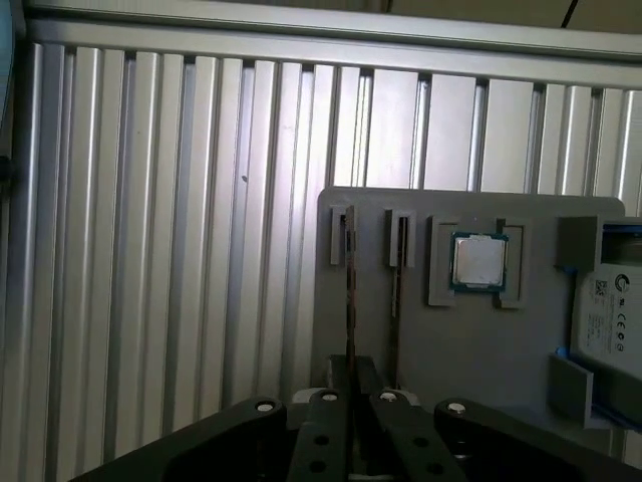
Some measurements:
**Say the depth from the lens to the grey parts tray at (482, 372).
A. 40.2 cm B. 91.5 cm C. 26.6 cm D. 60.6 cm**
C

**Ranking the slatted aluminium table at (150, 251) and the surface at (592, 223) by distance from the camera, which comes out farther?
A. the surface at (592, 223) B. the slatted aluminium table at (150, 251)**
B

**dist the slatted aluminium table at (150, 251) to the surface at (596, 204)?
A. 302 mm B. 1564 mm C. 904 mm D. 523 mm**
A

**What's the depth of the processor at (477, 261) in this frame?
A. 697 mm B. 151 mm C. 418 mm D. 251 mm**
D

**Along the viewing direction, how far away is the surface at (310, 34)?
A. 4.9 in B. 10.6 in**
B

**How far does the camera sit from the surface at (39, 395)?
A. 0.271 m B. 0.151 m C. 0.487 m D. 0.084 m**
A

